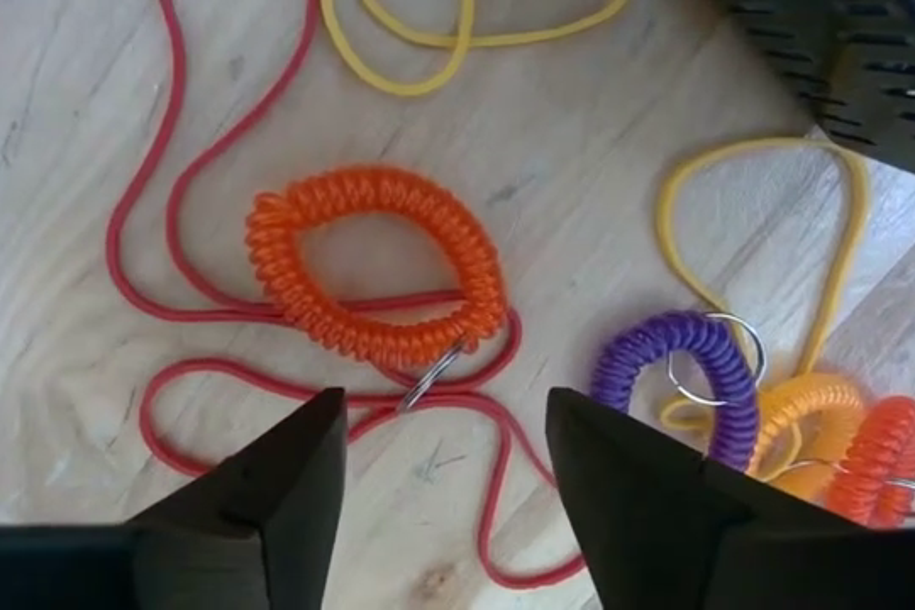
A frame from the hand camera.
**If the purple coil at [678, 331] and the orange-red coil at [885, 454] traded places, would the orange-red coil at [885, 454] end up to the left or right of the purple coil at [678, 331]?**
left

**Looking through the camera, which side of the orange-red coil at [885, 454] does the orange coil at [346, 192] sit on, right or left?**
left

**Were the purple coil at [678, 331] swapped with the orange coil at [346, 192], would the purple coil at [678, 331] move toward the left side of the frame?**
yes

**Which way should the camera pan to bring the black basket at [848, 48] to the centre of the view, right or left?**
right

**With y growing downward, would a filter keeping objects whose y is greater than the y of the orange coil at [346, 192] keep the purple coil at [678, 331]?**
yes

